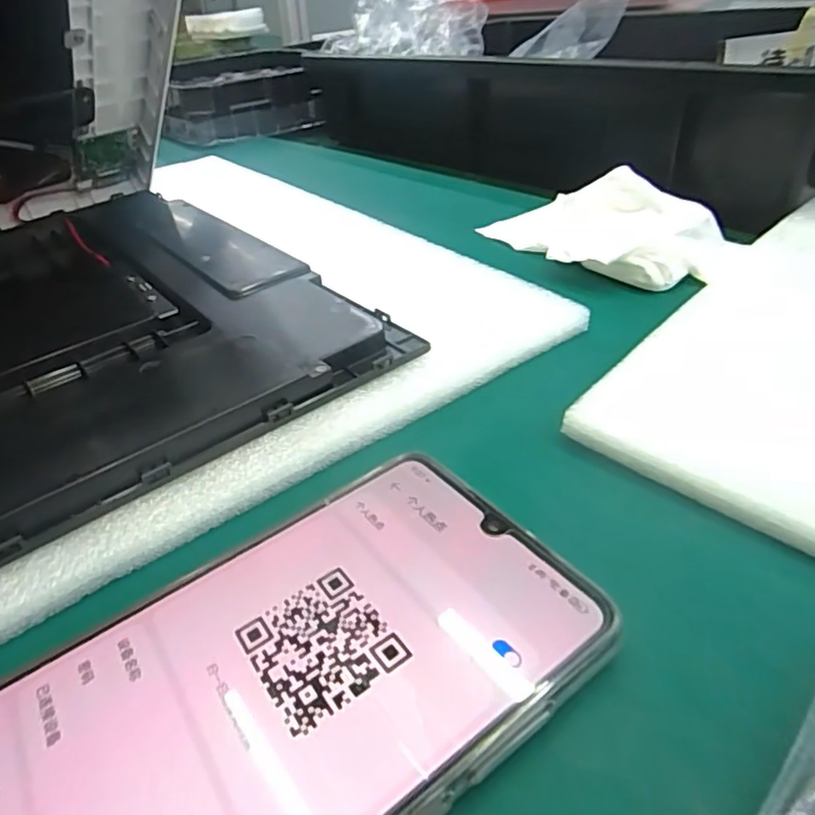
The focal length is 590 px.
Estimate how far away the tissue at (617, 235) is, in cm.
27.4
